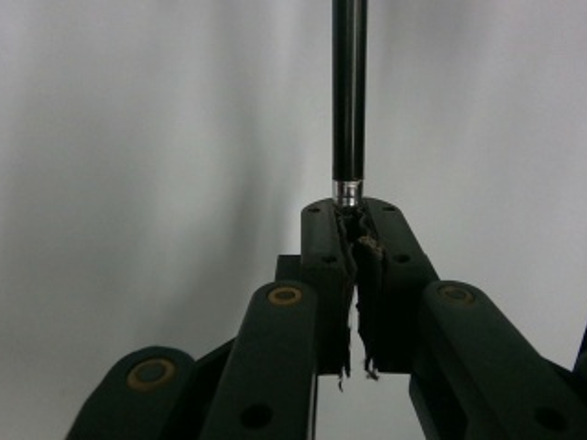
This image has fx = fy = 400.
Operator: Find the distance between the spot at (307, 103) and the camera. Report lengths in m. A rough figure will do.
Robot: 0.15
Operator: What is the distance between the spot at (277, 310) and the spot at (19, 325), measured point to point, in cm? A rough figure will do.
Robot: 13
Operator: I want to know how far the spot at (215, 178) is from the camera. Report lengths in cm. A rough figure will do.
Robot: 15
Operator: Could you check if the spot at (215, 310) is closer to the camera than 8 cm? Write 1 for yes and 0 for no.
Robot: 0
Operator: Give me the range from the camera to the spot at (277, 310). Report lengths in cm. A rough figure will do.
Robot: 7
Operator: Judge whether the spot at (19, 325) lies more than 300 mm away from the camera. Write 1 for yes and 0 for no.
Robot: 0
